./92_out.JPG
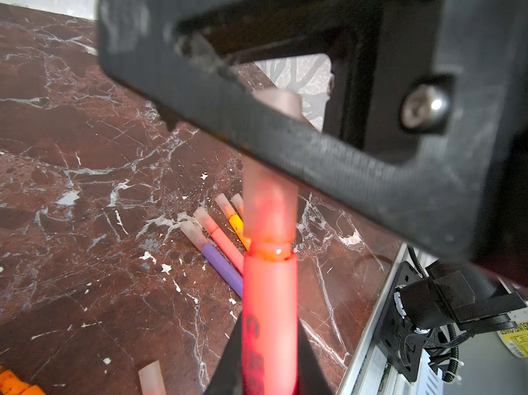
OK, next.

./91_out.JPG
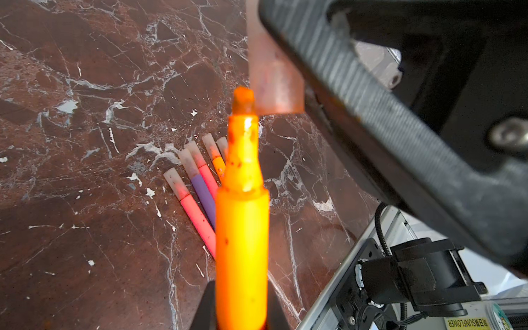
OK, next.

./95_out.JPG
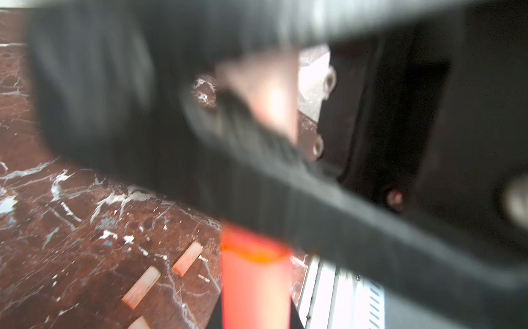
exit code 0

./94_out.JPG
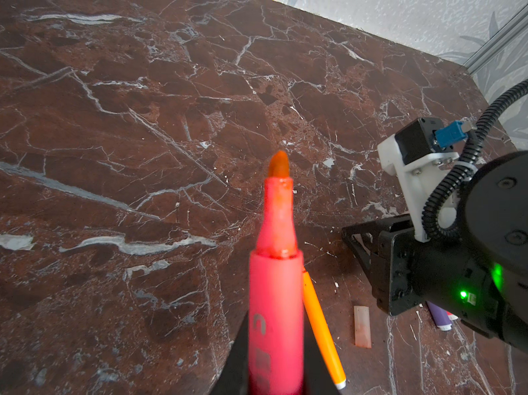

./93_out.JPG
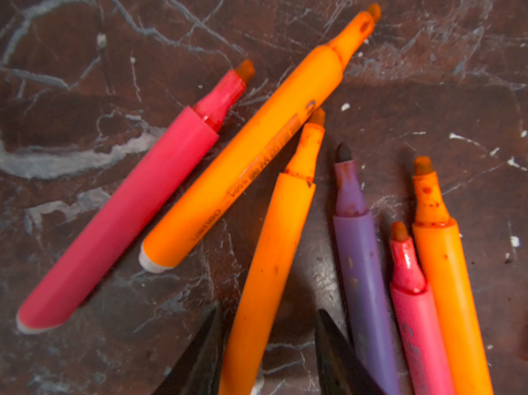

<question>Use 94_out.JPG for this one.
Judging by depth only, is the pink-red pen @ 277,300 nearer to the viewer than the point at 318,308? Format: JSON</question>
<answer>{"estimate": true}</answer>
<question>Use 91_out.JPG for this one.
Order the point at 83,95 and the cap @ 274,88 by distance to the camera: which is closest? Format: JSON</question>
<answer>{"estimate": "cap @ 274,88"}</answer>
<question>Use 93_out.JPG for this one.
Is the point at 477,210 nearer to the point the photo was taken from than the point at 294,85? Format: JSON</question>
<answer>{"estimate": false}</answer>
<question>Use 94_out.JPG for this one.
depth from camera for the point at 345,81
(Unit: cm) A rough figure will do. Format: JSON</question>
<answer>{"estimate_cm": 41}</answer>
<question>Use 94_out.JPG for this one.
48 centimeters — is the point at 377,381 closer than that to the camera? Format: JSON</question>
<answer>{"estimate": true}</answer>
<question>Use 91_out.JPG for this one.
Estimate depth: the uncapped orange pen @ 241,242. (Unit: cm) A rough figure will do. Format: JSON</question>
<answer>{"estimate_cm": 6}</answer>
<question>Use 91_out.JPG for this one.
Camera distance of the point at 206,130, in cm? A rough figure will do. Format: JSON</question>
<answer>{"estimate_cm": 36}</answer>
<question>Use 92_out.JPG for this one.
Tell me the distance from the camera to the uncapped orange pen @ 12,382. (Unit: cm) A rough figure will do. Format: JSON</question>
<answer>{"estimate_cm": 16}</answer>
